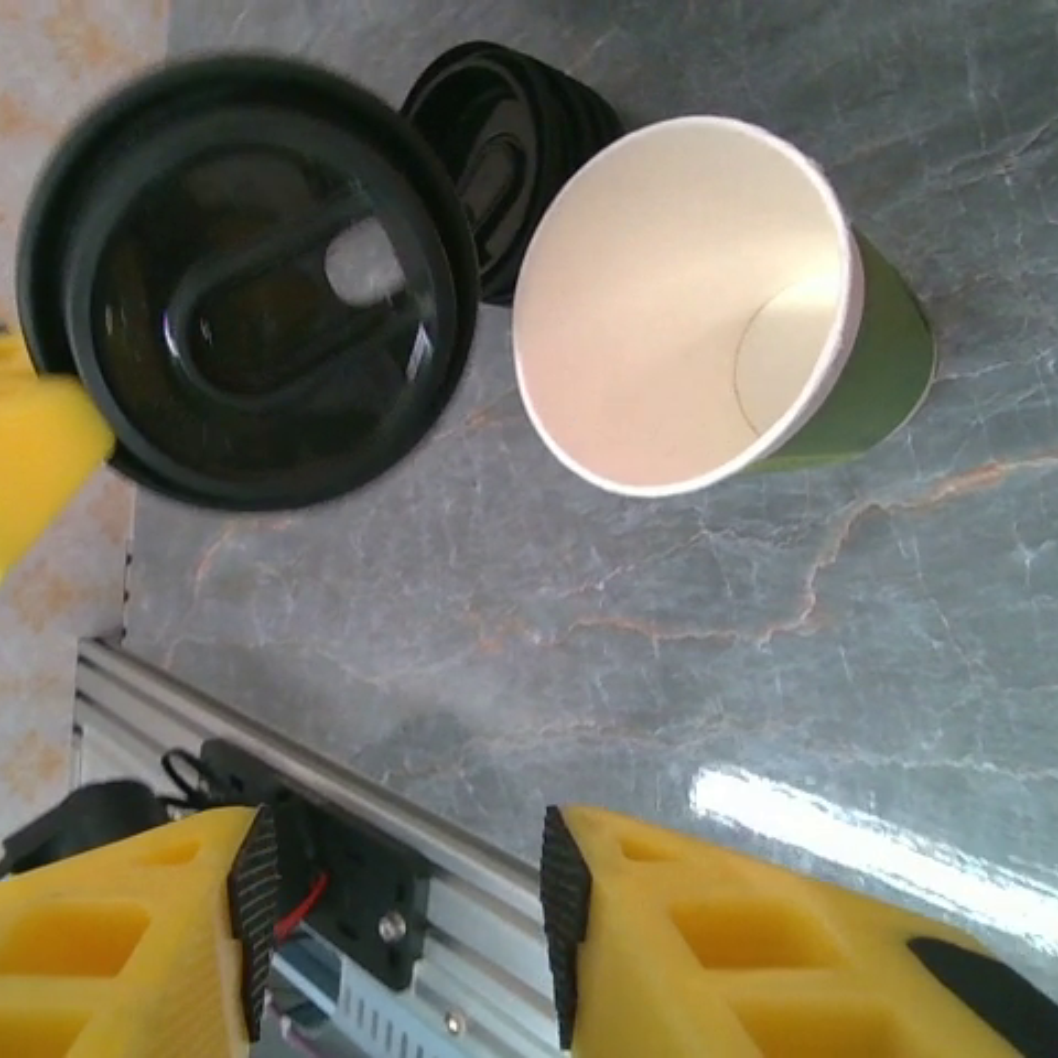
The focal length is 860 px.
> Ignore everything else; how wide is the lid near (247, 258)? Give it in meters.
About 0.075 meters, judging by the image.
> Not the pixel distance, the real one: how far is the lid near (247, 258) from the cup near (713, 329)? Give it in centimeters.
Looks like 18.7 centimeters.
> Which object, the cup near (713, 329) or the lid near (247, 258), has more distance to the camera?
Probably the cup.
